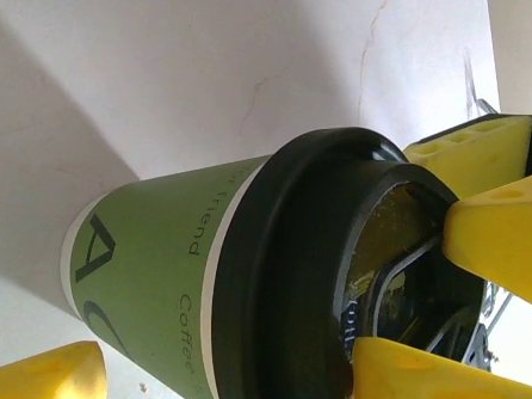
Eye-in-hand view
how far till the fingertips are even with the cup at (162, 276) Approx. 23 mm
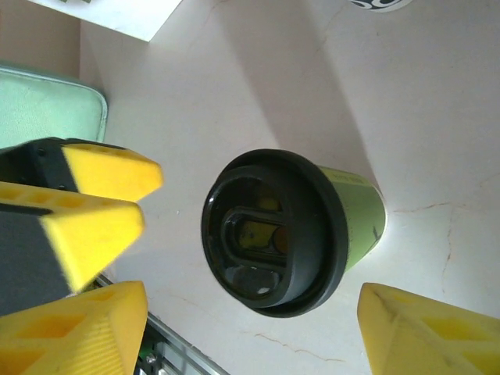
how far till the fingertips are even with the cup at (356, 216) Approx. 75 mm
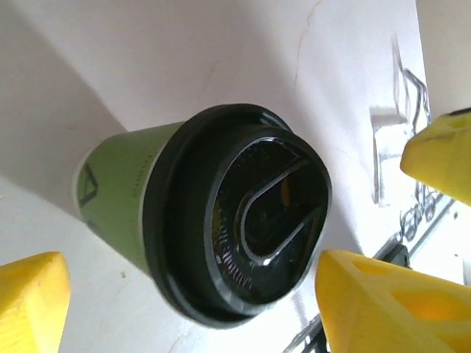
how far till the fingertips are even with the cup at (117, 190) Approx. 61 mm
